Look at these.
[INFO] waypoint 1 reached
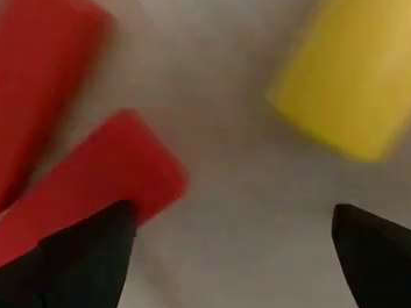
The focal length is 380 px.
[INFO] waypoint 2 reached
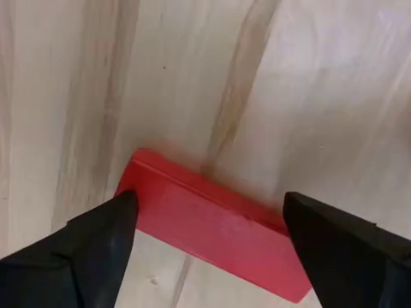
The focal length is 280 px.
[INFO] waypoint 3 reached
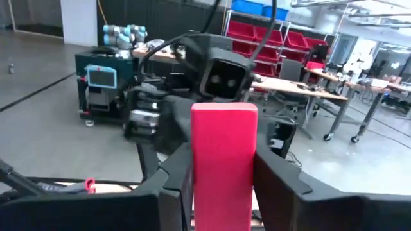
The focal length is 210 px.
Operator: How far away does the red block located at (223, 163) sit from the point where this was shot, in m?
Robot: 0.096 metres.
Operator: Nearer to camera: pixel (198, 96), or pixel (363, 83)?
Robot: Pixel (198, 96).
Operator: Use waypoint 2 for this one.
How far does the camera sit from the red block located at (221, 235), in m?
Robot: 0.100 metres.
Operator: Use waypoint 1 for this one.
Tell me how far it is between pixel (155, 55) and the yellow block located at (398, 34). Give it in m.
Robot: 0.063 metres.
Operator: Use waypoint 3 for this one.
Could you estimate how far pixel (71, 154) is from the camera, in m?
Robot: 2.059 metres.
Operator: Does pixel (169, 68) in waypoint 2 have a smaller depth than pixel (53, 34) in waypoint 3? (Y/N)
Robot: Y.
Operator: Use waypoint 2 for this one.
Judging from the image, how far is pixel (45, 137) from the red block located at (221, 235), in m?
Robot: 0.072 metres.
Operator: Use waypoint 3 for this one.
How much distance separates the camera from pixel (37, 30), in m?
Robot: 4.978 metres.
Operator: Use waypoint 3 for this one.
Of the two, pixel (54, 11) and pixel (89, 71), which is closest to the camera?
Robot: Pixel (89, 71).
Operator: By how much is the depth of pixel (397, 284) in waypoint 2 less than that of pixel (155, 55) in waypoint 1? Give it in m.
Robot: 0.047 metres.
